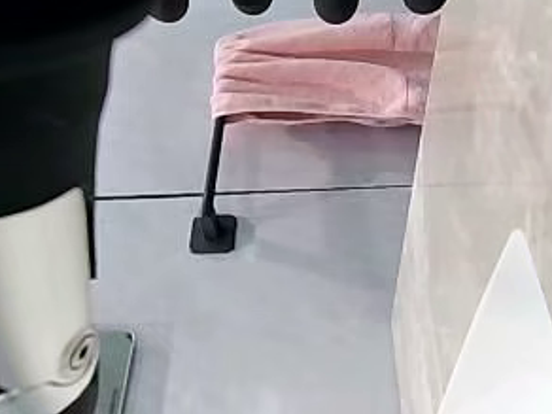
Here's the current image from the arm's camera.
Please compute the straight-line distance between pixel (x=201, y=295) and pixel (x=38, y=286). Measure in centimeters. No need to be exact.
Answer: 70 centimeters.
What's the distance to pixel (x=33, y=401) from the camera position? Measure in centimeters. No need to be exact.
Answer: 10 centimeters.
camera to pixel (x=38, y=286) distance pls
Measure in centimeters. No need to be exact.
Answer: 8 centimeters.
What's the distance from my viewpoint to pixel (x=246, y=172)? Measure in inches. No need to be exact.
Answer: 35 inches.
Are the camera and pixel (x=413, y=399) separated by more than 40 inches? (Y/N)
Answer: N.
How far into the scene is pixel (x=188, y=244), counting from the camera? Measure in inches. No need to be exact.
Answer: 33 inches.
